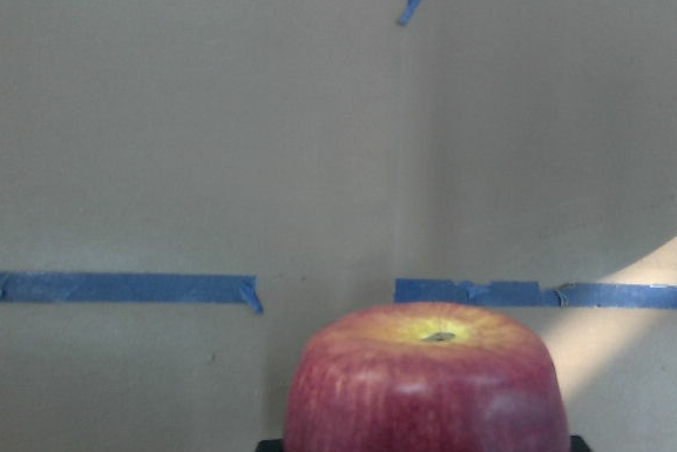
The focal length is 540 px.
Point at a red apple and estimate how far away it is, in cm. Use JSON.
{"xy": [425, 434], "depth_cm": 12.3}
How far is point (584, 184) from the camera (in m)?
0.22
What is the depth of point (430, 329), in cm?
15.5
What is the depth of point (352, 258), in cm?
20.1
